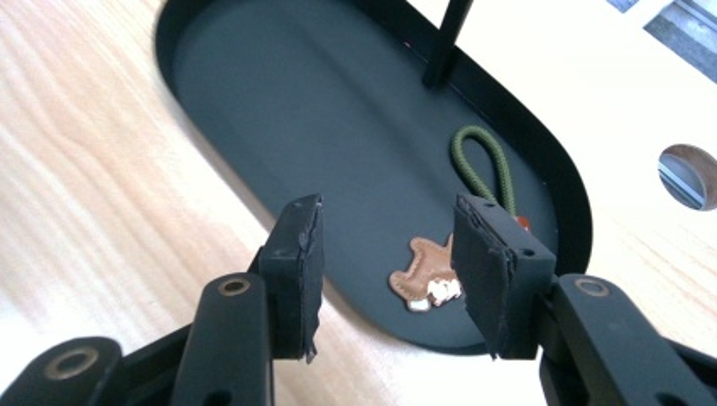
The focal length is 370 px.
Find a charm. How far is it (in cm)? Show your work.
Location: (426, 285)
Edges: (415, 237), (429, 307)
Span in pixels = √((429 - 415)² + (307 - 237)²) = 71 px
Actual span ≈ 4.0 cm
Distance = focal length · actual span / span in pixels = 370 · 4.0 / 71 = 20.8 cm
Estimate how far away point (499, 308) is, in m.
0.08
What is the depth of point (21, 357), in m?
0.18
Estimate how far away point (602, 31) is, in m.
0.28
